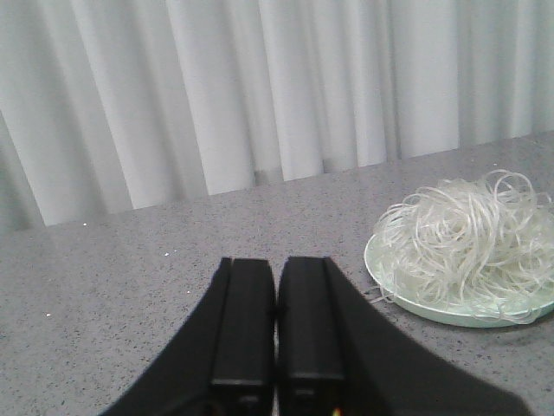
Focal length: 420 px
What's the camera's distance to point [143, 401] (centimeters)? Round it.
That's 6 cm.

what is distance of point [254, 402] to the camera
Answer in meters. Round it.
0.07 m.

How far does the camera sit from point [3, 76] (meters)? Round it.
0.64 m from the camera.

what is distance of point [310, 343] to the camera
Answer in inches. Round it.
It's about 3 in away.

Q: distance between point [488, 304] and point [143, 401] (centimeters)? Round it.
Roughly 36 cm in a straight line.

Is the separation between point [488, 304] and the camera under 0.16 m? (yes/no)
no

